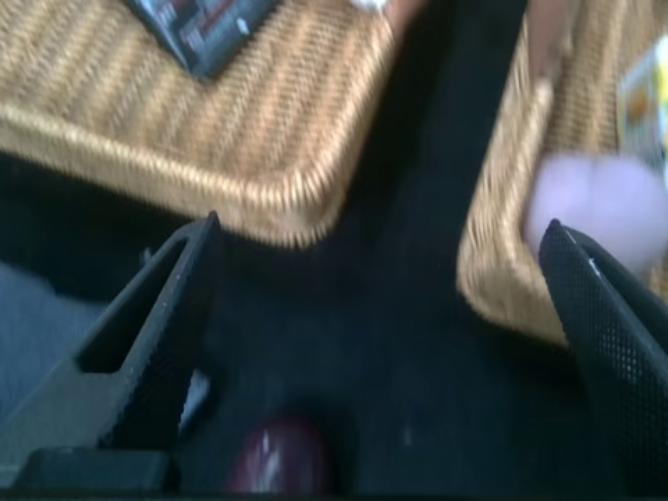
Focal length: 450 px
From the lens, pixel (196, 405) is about 0.214 m away.
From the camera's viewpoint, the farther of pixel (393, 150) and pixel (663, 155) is pixel (393, 150).
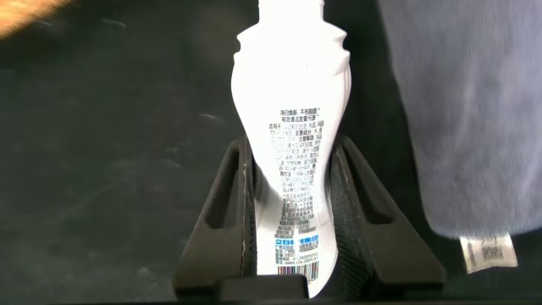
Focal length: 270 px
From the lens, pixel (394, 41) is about 0.146 m away.
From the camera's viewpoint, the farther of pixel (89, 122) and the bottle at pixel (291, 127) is pixel (89, 122).
